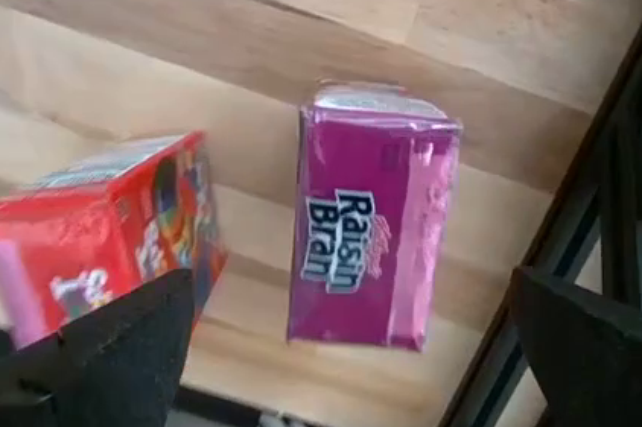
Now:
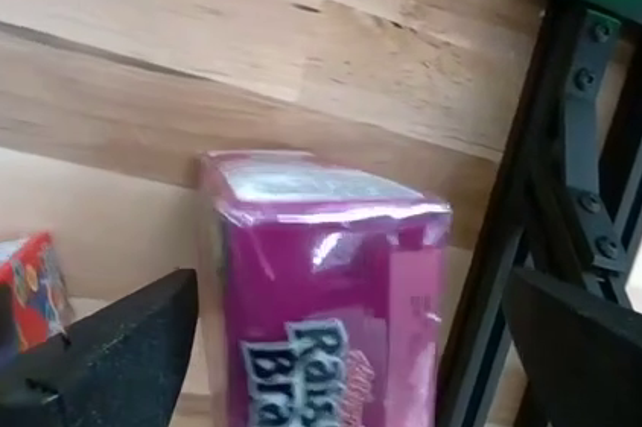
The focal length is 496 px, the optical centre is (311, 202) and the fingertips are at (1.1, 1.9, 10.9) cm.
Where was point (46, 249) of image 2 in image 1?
[200, 143]
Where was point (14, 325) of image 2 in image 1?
[176, 187]
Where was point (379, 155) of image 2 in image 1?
[474, 98]
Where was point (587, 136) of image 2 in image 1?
out of view
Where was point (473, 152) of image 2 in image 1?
[570, 104]
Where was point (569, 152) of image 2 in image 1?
out of view
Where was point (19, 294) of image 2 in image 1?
[180, 168]
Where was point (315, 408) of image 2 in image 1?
[348, 249]
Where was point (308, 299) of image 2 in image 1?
[350, 175]
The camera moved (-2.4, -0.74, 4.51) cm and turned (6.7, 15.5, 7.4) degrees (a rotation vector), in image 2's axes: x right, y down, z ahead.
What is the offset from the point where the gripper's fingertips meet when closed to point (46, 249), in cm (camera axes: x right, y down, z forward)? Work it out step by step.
Same point in image 1: (200, 143)
Lens distortion: small
Corrected for the turn = (200, 143) rotated by (-6.7, -15.5, -7.4) degrees = (44, 224)
Shift in y = 224 − 249 = -25 px
Pixels from centre = 224 − 202 = 22 px
Depth = (focal length × move down − pixels from centre × move ahead) ÷ shift = (496 × (-0.74) − 22 × 4.51) ÷ (-25) = (-367.04 − 99.22) ÷ (-25) = -466.26 ÷ (-25) = 18.7 cm
Right of the camera ≈ -10.2 cm
Down from the camera ≈ 1.8 cm
From the fingertips = (right, down, depth) − fingertips = (-10.2, 1.8, 18.7) − (1.1, 1.9, 10.9) = (-11.3, -0.1, 7.8) cm
Would closing now pinch that exact spot? no
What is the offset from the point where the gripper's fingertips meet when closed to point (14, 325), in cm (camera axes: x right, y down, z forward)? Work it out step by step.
Same point in image 1: (176, 187)
Lens distortion: small
Corrected for the turn = (176, 187) rotated by (-6.7, -15.5, -7.4) degrees = (18, 276)
Shift in y = 276 − 325 = -49 px
Pixels from centre = 276 − 202 = 74 px
Depth = (focal length × move down − pixels from centre × move ahead) ÷ shift = (496 × (-0.74) − 74 × 4.51) ÷ (-49) = (-367.04 − 333.74) ÷ (-49) = -700.78 ÷ (-49) = 14.3 cm
Right of the camera = (x − centre x) × depth ÷ focal length = (14 − 311) × 14.3 ÷ 496 = -8.6 cm
Down from the camera = (y − centre y) × depth ÷ focal length = (325 − 202) × 14.3 ÷ 496 = 3.5 cm
From the fingertips = (right, down, depth) − fingertips = (-8.6, 3.5, 14.3) − (1.1, 1.9, 10.9) = (-9.7, 1.6, 3.4) cm
Would closing now pinch that exact spot? no
